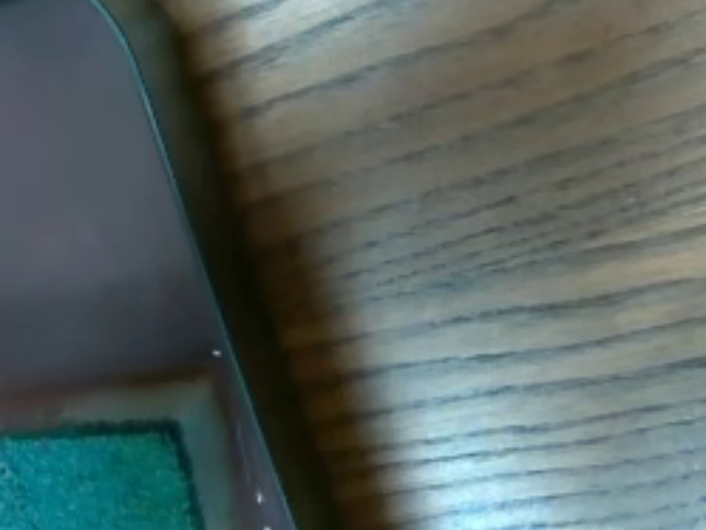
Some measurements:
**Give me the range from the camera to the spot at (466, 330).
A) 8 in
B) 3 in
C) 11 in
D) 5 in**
A) 8 in

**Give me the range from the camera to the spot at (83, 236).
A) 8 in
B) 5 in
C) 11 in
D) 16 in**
A) 8 in

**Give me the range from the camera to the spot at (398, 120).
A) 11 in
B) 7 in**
B) 7 in

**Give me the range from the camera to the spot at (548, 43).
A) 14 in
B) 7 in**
B) 7 in

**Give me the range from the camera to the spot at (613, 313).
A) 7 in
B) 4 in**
A) 7 in

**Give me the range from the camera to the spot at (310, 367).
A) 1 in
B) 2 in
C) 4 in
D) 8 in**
D) 8 in

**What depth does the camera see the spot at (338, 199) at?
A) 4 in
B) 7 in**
B) 7 in

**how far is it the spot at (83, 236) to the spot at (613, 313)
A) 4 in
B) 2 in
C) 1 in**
A) 4 in

